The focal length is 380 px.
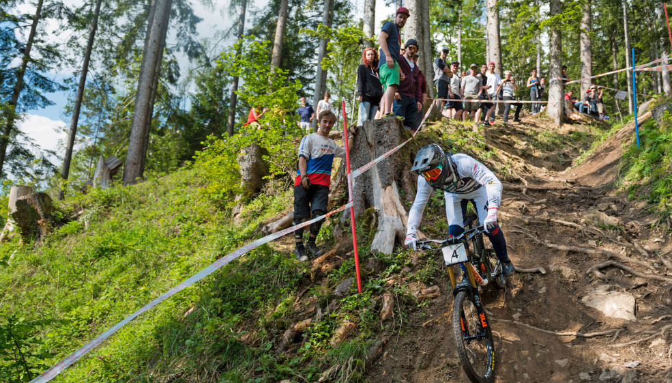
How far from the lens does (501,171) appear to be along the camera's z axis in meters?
8.10

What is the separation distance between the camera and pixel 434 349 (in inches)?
154

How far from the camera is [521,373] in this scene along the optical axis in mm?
3679

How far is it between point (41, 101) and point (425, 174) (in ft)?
68.6

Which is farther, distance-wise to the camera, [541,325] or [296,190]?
[296,190]

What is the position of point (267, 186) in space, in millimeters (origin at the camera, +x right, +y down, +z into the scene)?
(-1596, -112, 9001)

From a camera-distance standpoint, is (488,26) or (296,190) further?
(488,26)

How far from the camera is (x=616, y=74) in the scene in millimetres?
28780

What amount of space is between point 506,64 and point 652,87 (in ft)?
42.0

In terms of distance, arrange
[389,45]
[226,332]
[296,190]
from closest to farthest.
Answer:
[226,332] → [296,190] → [389,45]

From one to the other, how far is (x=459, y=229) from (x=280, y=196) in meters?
4.83

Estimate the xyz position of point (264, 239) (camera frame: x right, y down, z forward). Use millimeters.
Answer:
(-742, 502, 3983)

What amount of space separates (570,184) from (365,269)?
5.32 metres

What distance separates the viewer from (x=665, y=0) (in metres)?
11.3

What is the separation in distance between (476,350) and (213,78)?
21624mm

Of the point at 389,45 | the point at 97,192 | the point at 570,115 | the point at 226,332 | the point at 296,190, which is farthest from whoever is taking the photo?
the point at 570,115

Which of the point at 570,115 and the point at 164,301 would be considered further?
the point at 570,115

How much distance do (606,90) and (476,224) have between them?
3415 centimetres

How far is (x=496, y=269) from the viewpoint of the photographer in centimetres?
450

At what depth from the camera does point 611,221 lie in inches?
228

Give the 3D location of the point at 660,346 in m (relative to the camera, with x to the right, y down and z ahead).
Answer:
(3.00, 1.43, 3.57)

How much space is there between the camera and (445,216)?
596 cm

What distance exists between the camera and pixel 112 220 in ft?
35.3
